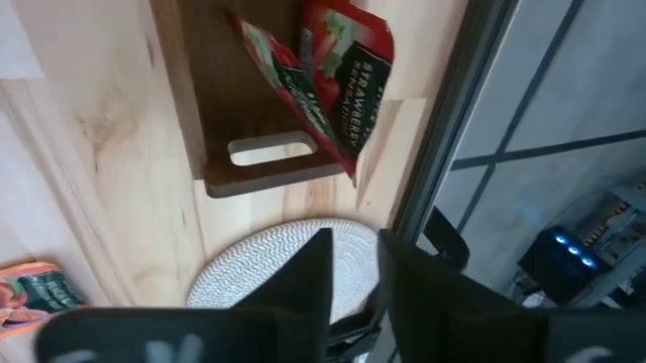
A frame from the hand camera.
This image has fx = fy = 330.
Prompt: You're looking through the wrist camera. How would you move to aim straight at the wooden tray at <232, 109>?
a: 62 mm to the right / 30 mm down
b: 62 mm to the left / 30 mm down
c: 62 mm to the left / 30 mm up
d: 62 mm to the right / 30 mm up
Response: c

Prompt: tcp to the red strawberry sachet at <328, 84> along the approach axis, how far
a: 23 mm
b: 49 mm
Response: b

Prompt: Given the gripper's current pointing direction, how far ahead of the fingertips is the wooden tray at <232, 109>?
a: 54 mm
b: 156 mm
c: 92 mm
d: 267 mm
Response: c

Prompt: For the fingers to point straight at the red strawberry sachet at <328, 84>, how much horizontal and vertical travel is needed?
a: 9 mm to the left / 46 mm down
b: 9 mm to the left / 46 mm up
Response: b

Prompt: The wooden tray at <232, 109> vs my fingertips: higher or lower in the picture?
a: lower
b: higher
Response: b

